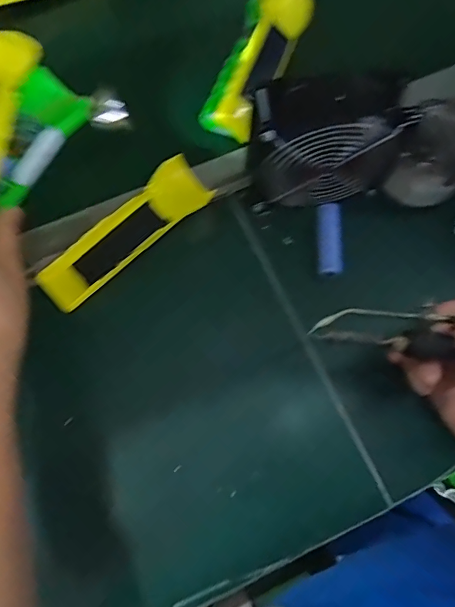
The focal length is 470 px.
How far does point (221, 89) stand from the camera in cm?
44.1

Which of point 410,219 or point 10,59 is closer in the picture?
point 10,59

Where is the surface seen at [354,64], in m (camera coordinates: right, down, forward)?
(0.204, -0.384, 0.751)

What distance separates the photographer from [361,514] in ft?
1.199

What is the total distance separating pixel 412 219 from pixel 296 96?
16.5 centimetres

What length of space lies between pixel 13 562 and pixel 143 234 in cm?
26.0

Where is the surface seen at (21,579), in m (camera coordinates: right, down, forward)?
(-0.107, 0.143, 0.241)

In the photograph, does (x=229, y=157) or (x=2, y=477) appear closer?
(x=2, y=477)

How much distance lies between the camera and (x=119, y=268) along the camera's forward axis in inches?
15.58

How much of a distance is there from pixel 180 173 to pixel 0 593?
32.7 cm

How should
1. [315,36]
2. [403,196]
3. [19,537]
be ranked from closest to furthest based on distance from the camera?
[19,537], [403,196], [315,36]

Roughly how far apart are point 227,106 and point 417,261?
23.3 cm

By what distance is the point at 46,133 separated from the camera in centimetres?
34.9

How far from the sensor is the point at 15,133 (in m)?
0.349

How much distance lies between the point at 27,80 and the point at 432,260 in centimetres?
38.1

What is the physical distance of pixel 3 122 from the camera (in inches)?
13.62

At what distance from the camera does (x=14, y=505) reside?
25.5 centimetres

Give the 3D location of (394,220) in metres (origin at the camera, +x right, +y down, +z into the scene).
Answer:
(0.156, -0.077, 0.436)

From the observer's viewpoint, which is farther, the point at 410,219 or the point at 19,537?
the point at 410,219

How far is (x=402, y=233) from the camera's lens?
0.441m

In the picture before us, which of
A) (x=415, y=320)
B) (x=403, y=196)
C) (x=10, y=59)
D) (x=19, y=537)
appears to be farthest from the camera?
(x=403, y=196)

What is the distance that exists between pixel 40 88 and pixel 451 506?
21.58 inches

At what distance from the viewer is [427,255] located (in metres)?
0.443
